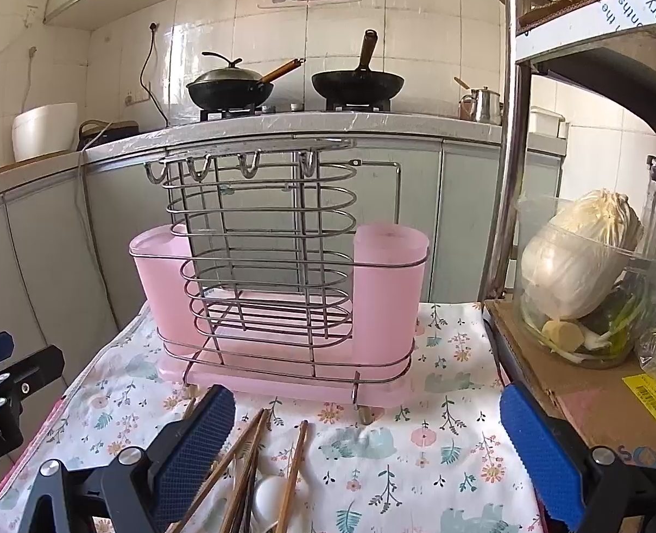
Of point column 464, row 177 and point column 472, row 318, the camera is closer to point column 472, row 318.
The camera sees point column 133, row 111 at a depth of one thousand three hundred thirty-nine millimetres.
Measured point to point, point column 276, row 34 and point column 264, row 324 are one thousand three hundred sixty-eight millimetres apart.
Taking depth into account, point column 472, row 318 and point column 485, row 151 are five hundred ninety-six millimetres apart.
Between point column 266, row 61 and point column 485, row 151, the one closer to the camera is point column 485, row 151.
The z-distance from the camera to point column 264, row 324 is three hundred seventy-two millimetres.
